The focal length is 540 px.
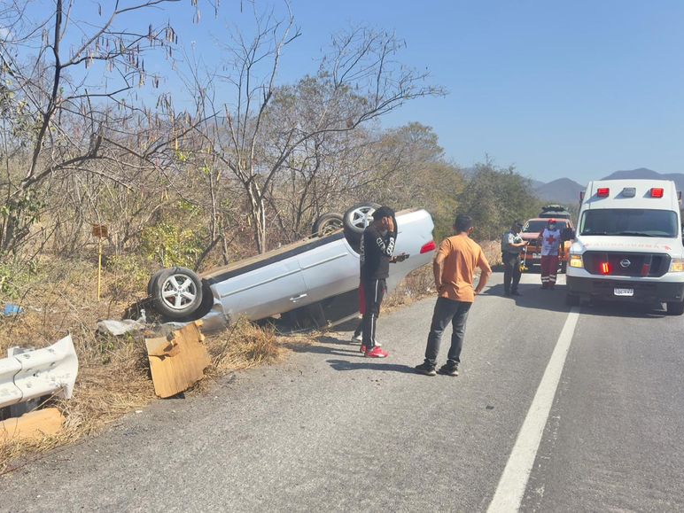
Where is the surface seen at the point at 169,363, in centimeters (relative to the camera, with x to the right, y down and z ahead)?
(-164, 102, 518)

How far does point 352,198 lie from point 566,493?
10.7 meters

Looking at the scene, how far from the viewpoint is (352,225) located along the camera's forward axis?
314 inches

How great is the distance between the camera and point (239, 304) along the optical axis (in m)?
6.90

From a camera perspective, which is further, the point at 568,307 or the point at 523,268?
the point at 523,268

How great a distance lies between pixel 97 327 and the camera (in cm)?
596

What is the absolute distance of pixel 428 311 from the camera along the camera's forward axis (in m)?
9.63

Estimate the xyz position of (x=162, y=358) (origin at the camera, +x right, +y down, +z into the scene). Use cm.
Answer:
(-171, 97, 517)

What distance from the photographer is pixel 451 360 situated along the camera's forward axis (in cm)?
593

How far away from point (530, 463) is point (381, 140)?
13.4m

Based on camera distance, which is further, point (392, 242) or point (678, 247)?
point (678, 247)

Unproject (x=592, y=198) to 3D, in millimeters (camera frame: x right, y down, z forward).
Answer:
(5461, -1277, 11902)

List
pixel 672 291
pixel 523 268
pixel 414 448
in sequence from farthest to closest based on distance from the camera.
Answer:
1. pixel 523 268
2. pixel 672 291
3. pixel 414 448

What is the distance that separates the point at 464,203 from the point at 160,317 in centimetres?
2464

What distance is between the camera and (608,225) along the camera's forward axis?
1129 centimetres

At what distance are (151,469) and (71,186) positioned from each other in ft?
18.8

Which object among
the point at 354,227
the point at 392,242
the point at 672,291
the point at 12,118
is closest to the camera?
the point at 12,118

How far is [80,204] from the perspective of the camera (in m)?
8.63

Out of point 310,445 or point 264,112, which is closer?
point 310,445

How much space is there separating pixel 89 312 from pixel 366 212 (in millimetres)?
4028

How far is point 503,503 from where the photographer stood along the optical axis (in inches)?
130

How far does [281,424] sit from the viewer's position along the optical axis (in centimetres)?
449

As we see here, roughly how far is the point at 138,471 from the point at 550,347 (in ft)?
17.8
